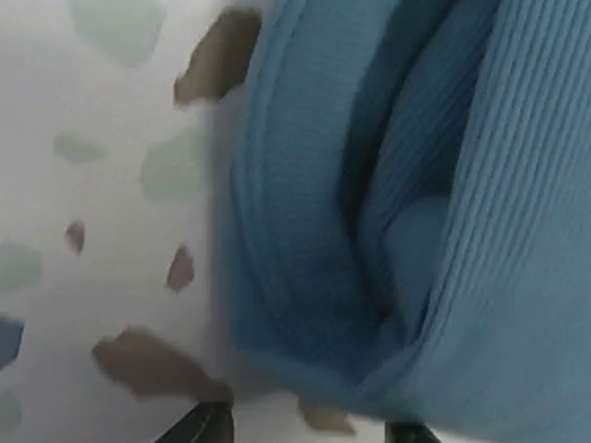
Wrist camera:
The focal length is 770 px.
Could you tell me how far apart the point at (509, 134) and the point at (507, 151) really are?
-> 0.3 centimetres
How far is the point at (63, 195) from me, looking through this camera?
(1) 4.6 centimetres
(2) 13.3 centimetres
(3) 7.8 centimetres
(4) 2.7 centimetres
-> (2) 13.3 centimetres
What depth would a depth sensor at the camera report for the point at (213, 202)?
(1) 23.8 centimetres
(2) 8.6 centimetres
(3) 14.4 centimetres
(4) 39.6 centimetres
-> (3) 14.4 centimetres
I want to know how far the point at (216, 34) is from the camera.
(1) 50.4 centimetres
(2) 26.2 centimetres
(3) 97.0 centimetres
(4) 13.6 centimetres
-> (4) 13.6 centimetres
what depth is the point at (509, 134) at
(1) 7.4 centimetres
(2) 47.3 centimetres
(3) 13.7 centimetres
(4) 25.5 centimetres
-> (3) 13.7 centimetres
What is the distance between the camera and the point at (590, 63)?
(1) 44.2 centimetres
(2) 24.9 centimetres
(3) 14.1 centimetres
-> (3) 14.1 centimetres
